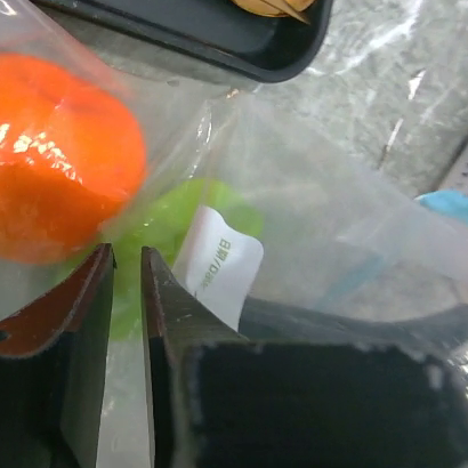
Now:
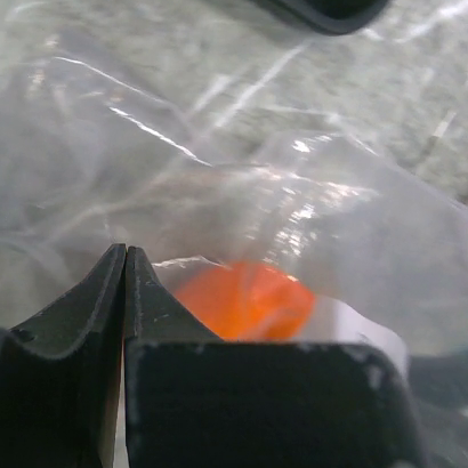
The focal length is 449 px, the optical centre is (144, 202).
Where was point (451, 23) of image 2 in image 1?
[382, 50]
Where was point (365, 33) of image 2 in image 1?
[308, 71]
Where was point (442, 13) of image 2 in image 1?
[372, 44]
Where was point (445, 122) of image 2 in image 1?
[394, 132]
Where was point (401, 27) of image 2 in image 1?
[338, 62]
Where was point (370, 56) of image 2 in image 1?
[316, 89]
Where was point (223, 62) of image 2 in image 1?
[191, 114]
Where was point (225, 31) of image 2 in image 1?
[190, 90]
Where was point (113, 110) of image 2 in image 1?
hidden
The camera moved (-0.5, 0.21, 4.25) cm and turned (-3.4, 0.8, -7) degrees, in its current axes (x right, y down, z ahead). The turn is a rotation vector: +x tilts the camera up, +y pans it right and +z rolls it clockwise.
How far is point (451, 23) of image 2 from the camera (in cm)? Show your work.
In image 1: (382, 50)
Lens distortion: too large to triangulate
Depth ≈ 24.4 cm
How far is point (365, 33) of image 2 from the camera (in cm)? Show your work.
In image 1: (308, 71)
Lens distortion: small
With the camera's turn undone = (308, 71) rotated by (3.4, -0.8, 7) degrees = (320, 63)
Disparity in x = 320 - 365 = -45 px
Pixels from centre = 320 - 144 = 176 px
Depth = (focal length · move right - pixels from centre · move ahead) / disparity = (449 · (-0.5) - 176 · 4.25) / (-45) = (-224.5 - 748) / (-45) = -972.5 / (-45) = 21.6 cm
